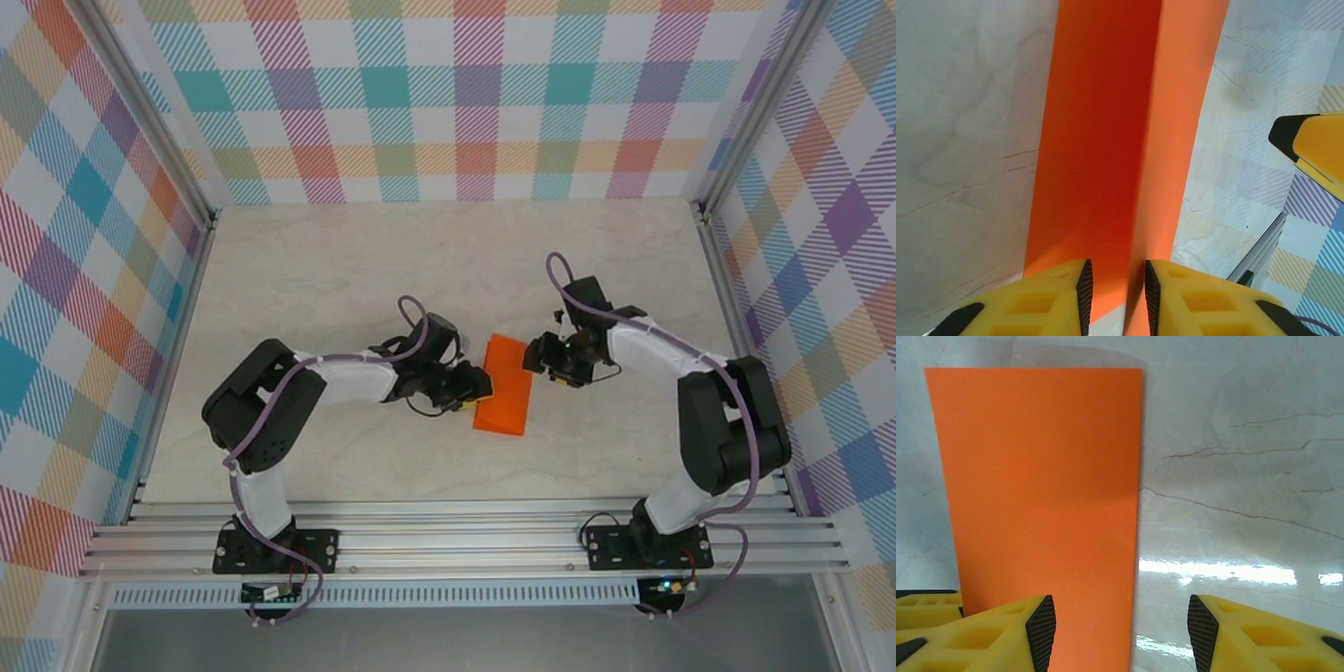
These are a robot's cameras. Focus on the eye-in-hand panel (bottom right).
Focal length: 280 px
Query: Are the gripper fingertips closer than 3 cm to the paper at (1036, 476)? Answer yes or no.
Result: No.
